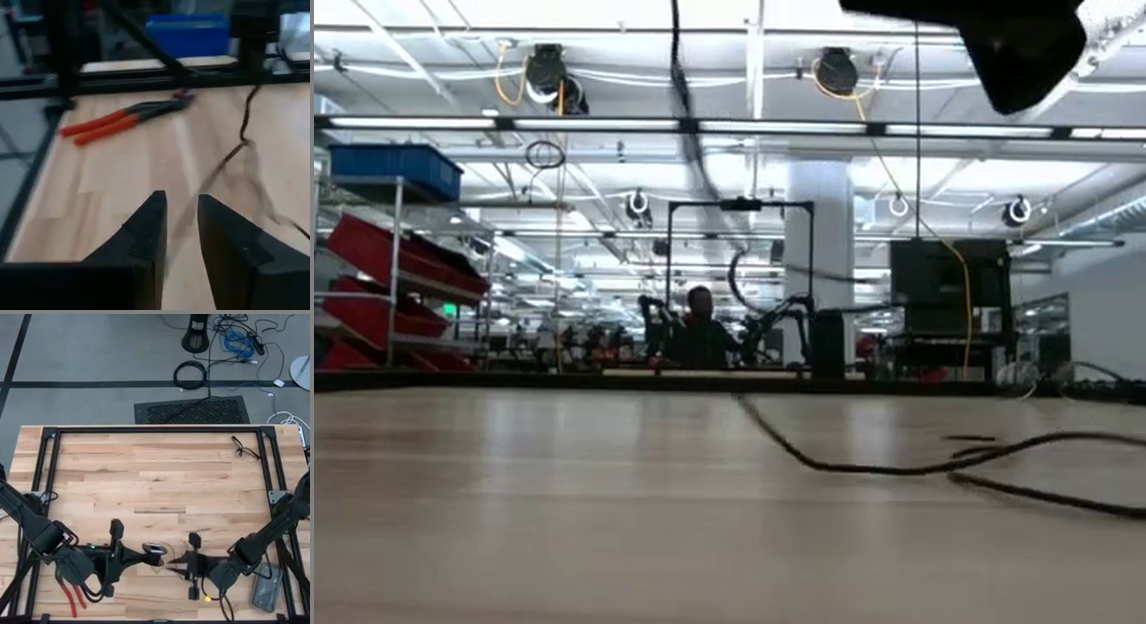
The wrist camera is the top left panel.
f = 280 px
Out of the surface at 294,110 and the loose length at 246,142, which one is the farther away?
The surface at 294,110.

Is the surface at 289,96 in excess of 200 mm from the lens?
Yes.

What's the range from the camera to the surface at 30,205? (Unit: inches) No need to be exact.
About 12 in.

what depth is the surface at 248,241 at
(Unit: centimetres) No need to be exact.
About 7 cm.

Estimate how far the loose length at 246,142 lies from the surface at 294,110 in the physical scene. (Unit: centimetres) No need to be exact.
About 13 cm.

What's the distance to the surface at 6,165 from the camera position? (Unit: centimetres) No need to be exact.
About 160 cm.

